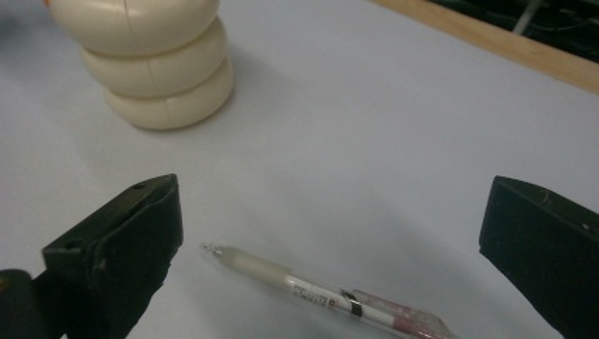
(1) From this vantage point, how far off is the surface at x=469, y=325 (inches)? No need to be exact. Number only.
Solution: 6
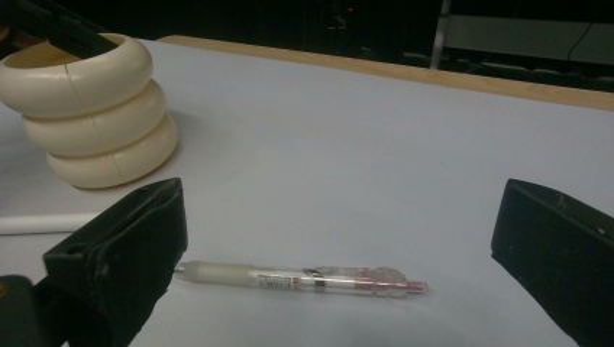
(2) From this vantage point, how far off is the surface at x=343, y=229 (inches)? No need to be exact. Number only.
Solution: 8
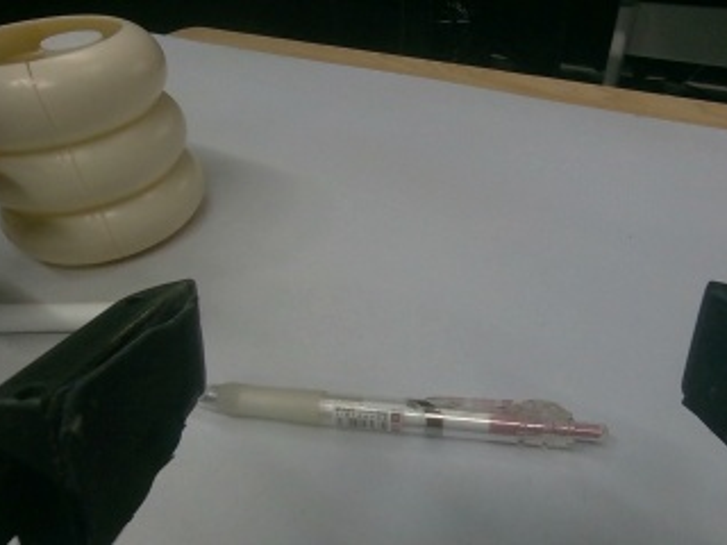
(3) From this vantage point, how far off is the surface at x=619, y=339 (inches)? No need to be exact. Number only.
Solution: 8
